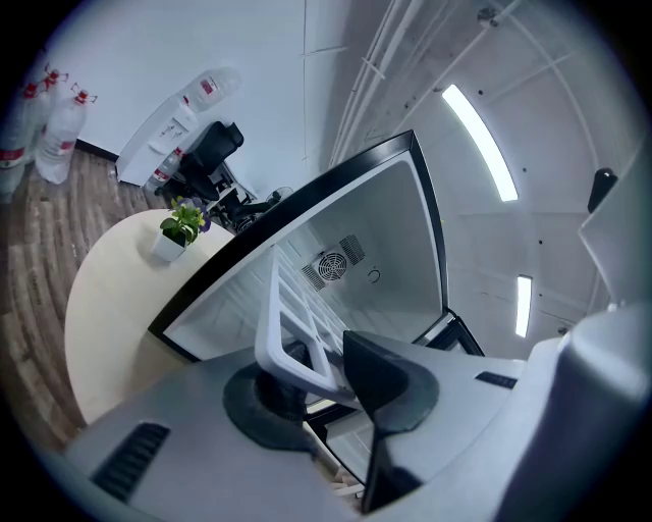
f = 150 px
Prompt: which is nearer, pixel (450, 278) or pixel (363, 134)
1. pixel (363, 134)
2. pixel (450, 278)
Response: 1. pixel (363, 134)

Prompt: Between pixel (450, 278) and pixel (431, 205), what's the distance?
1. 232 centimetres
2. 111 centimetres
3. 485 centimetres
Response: 3. 485 centimetres

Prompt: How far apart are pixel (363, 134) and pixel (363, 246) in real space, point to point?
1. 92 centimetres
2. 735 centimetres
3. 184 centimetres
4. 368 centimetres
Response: 4. 368 centimetres

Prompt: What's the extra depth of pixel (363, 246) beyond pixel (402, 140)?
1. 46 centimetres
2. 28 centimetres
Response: 2. 28 centimetres

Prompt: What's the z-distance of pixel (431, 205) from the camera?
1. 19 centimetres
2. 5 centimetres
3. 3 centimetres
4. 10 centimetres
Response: 1. 19 centimetres

